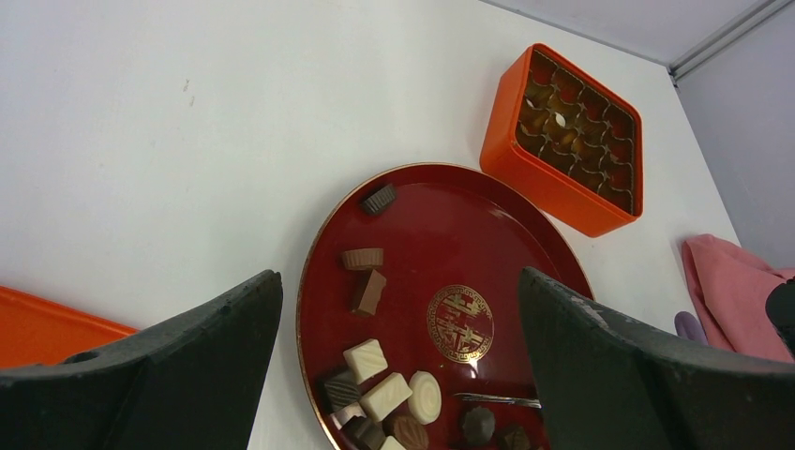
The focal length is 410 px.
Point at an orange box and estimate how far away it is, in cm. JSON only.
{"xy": [572, 168], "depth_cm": 45.7}
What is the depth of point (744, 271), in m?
0.512
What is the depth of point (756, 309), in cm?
50.2
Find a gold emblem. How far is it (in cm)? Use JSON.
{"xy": [459, 313], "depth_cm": 36.8}
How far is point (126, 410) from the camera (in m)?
0.065
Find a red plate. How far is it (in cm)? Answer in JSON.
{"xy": [459, 233], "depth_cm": 40.2}
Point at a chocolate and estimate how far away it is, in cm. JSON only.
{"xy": [404, 428], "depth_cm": 29.7}
